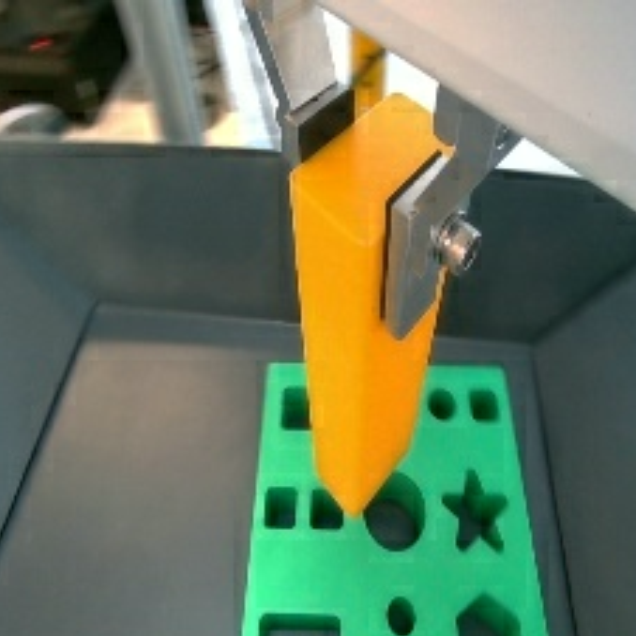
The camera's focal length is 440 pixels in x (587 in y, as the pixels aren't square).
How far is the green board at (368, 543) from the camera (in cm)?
35.5
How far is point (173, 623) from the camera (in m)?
0.38
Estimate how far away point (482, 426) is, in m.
0.40
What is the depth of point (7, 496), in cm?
41.6
